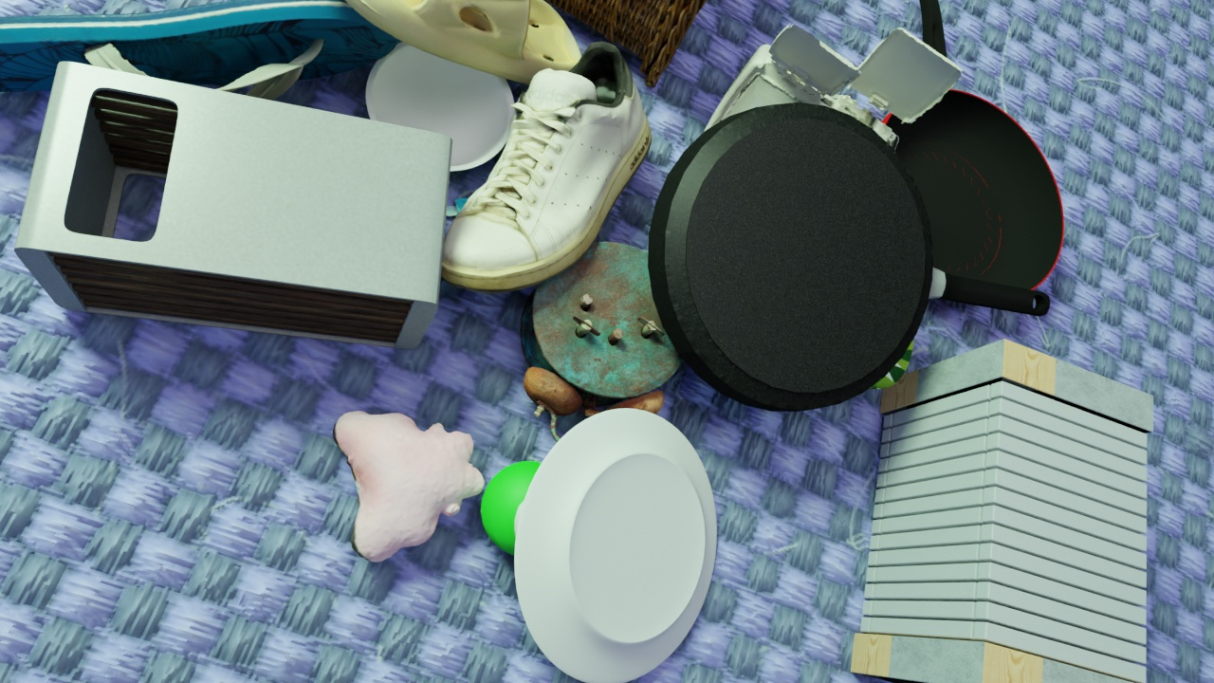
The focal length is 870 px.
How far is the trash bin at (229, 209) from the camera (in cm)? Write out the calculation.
Edges: (30, 176), (441, 256)
True span parallel to the image plane ≈ 27.2 cm
Span in pixels = √((441 - 30)² + (256 - 176)²) = 419 px
Depth = focal length · true span / span in pixels = 870 · 27.2 / 419 = 56.5 cm
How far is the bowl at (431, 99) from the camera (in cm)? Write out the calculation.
Edges: (365, 86), (508, 137)
True span parallel to the image plane ≈ 11.6 cm
Span in pixels = √((508 - 365)² + (137 - 86)²) = 152 px
Depth = focal length · true span / span in pixels = 870 · 11.6 / 152 = 66.4 cm
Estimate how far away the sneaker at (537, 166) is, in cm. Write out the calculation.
Edges: (616, 47), (469, 289)
True span parallel to the image plane ≈ 20.4 cm
Span in pixels = √((616 - 469)² + (289 - 47)²) = 283 px
Depth = focal length · true span / span in pixels = 870 · 20.4 / 283 = 62.7 cm
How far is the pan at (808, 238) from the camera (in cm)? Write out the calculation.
Edges: (791, 103), (791, 410)
True span parallel to the image plane ≈ 23.0 cm
Span in pixels = 410 - 103 = 307 px
Depth = focal length · true span / span in pixels = 870 · 23.0 / 307 = 65.2 cm
